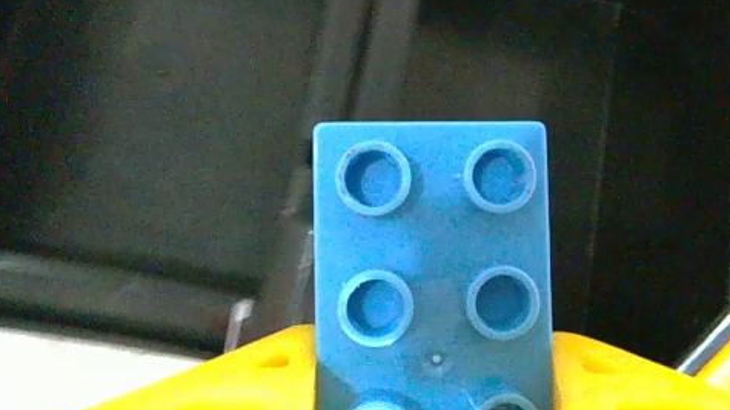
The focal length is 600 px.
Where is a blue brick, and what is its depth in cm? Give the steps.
Pixel: (431, 215)
Endpoints: (317, 337), (551, 335)
Apparent size = √((551 − 317)² + (337 − 335)²) = 234 px
Actual size ≈ 3.0 cm
Distance from the camera = focal length × actual size ÷ apparent size = 600 × 3.0 ÷ 234 = 7.7 cm
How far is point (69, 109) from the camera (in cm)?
20.0
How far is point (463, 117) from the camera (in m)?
0.235
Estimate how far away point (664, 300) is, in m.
0.194
